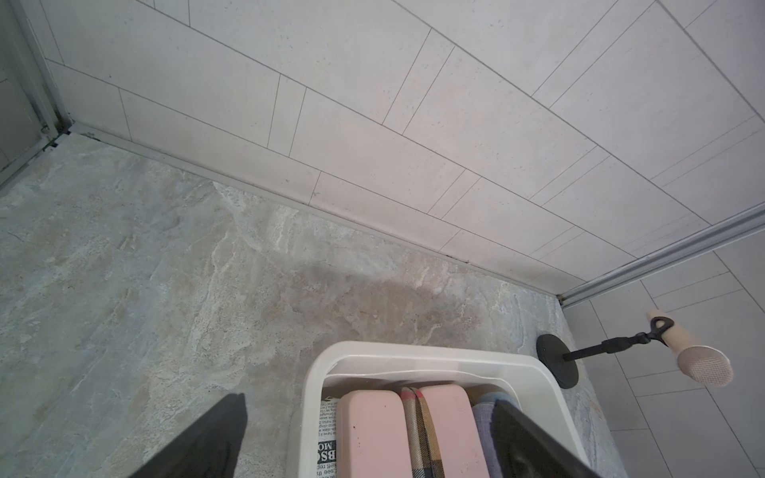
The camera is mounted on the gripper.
To have my jaws aim straight at the pink cases at (372, 430), which way in my camera view: up or down?
=> Move the hand down.
The pink cases at (372, 430): still ahead of the fingertips after they advance 20 cm in the direction they face? True or false?
=> False.
sideways move needed to align with the pink cases at (372, 430)?
=> It's 0.1 cm right.
